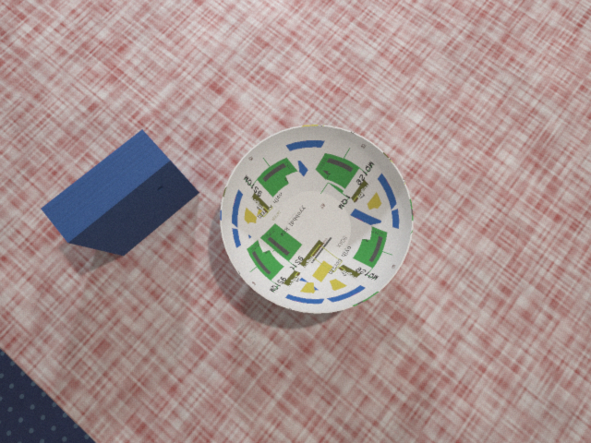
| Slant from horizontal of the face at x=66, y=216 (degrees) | 0 |
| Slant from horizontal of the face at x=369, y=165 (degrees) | 61 |
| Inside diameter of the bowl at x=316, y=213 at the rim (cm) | 13.9 |
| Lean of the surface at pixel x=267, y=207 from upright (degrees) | 44 |
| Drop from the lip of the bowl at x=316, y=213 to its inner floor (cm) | 5.4 |
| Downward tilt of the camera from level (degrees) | 78 |
